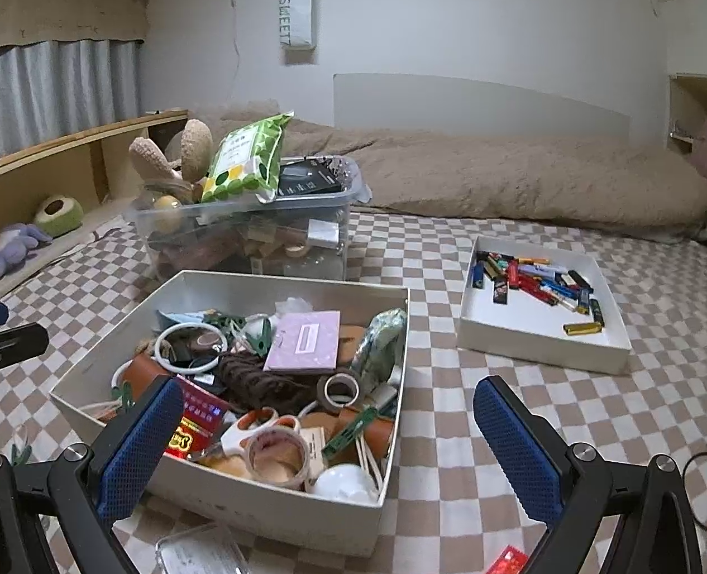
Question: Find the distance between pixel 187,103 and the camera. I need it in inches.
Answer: 45.6 inches

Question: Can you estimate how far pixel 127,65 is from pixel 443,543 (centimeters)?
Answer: 171.1 centimeters

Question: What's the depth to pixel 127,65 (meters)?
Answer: 0.987 meters

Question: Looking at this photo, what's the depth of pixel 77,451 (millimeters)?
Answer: 58 millimeters

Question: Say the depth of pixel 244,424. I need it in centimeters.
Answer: 27.1 centimeters

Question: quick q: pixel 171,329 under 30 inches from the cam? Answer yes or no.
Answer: yes

